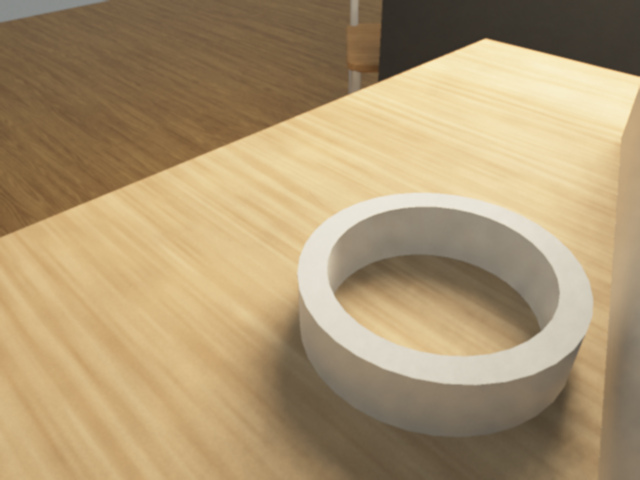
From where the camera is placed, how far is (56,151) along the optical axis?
2.229 meters

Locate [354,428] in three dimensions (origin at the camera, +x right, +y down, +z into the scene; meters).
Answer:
(0.010, 0.056, 0.165)

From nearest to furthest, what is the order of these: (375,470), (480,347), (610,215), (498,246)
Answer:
(375,470) < (480,347) < (498,246) < (610,215)

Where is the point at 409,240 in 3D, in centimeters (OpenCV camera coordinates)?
(3.6, 0.0, 22.5)

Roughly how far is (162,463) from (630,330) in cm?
14.0

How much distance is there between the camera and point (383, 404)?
0.529 feet

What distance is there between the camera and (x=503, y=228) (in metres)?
0.207

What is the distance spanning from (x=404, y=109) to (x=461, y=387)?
0.762 feet

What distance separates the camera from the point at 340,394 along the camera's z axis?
17.3cm

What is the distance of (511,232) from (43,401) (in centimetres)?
16.9

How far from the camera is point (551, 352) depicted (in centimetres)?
15.6

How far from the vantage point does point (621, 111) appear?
340 millimetres

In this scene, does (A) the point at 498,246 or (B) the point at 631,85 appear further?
(B) the point at 631,85

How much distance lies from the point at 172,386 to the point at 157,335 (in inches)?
0.96

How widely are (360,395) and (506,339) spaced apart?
0.198ft

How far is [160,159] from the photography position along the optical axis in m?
2.166

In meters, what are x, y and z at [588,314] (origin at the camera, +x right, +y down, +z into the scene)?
(0.081, 0.023, 0.168)

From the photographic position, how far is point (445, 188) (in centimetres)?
27.1

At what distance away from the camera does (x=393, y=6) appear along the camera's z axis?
134.9 centimetres

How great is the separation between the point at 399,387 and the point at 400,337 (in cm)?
4.0

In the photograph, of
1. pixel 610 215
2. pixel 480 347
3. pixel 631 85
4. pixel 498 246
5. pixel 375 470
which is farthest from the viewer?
pixel 631 85

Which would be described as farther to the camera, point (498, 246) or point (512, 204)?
point (512, 204)
